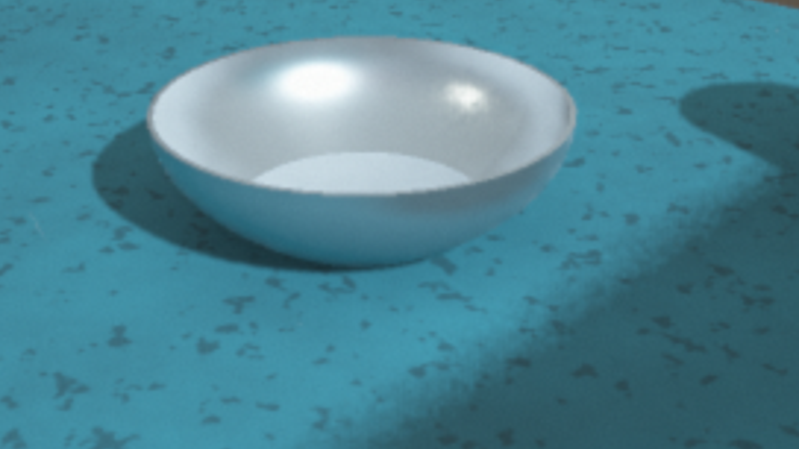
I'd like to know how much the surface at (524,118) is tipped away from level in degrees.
~59°
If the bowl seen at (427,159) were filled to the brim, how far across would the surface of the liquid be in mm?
~140 mm
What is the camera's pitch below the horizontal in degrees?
~27°
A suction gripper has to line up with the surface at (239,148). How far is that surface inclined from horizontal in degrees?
~42°
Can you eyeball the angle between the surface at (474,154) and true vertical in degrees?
~51°
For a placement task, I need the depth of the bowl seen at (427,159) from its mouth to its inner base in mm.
~37 mm
